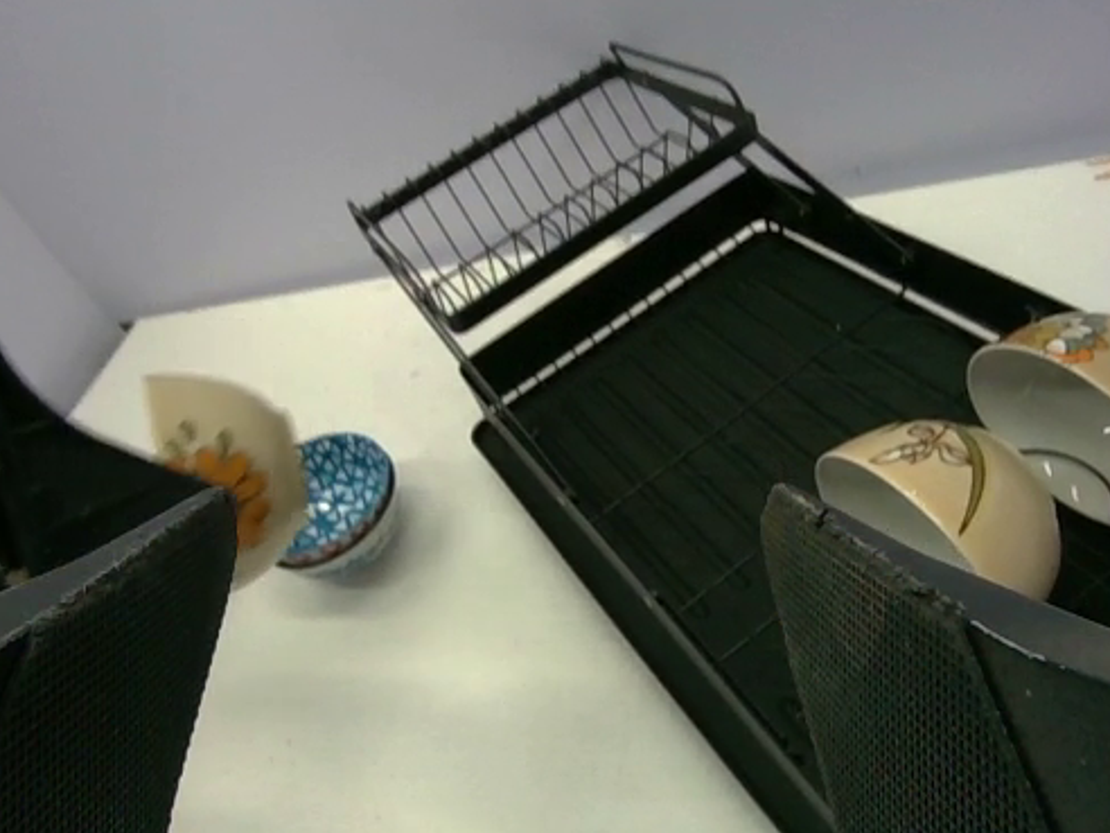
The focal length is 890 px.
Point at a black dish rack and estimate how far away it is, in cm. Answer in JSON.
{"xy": [763, 323], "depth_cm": 65.5}
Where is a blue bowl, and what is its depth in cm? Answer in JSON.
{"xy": [346, 468], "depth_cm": 70.6}
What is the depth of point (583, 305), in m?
0.67
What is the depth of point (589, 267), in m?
0.84
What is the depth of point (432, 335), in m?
0.86
